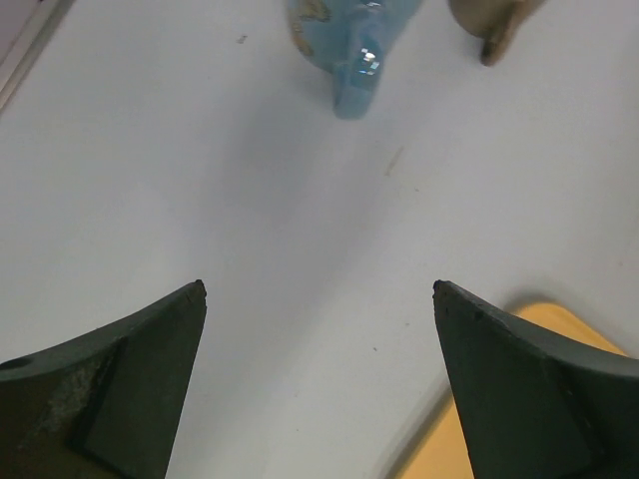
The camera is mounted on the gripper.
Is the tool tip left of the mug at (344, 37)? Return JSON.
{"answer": true}

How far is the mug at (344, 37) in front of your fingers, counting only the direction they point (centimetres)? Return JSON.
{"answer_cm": 13.8}

